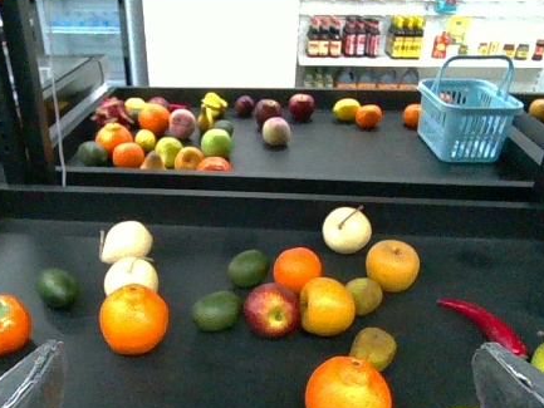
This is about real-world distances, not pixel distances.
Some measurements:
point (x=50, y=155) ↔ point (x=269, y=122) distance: 689 millimetres
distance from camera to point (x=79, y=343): 701 millimetres
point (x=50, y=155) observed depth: 1074 millimetres
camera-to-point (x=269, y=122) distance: 1553 millimetres
